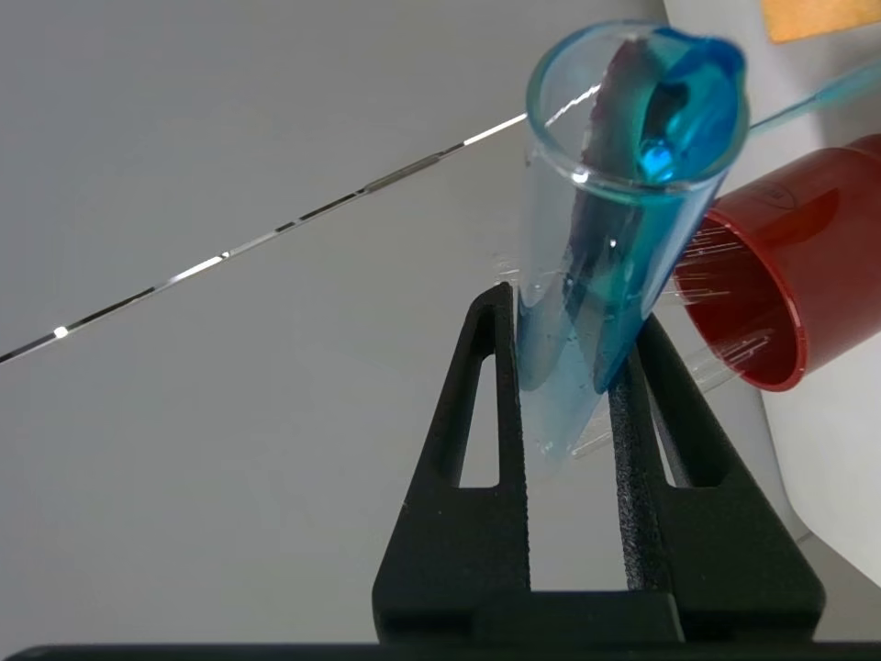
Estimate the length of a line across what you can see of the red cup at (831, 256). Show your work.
Physical span ~ 7.3 cm
Opposite edges: (777, 170), (878, 331)
Span in pixels = sqrt((878 - 777)**2 + (331 - 170)**2) = 190 px
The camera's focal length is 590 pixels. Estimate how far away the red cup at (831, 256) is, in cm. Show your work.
Depth = focal length * physical span / span in pixels = 590 * 7.3 / 190 = 22.7 cm
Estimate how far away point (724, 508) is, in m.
0.076
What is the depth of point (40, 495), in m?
0.331
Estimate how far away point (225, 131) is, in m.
0.302
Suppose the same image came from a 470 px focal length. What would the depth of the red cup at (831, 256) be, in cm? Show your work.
Depth = focal length * physical span / span in pixels = 470 * 7.3 / 190 = 18.1 cm
